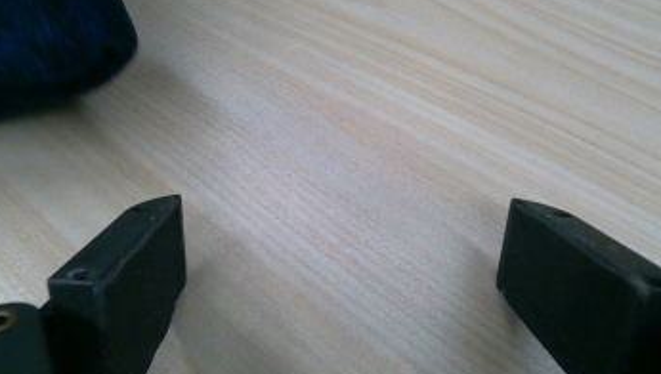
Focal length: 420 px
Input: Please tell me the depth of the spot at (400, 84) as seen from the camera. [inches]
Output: 5.5 inches from the camera.
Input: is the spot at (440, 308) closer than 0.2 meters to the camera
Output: yes
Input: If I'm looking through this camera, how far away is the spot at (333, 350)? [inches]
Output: 3.9 inches from the camera.
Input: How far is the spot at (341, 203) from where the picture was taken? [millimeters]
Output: The depth is 118 millimeters.
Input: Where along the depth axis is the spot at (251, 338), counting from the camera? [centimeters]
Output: 9.9 centimeters, roughly.
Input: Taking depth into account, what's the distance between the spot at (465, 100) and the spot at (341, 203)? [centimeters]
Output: About 5.6 centimeters apart.
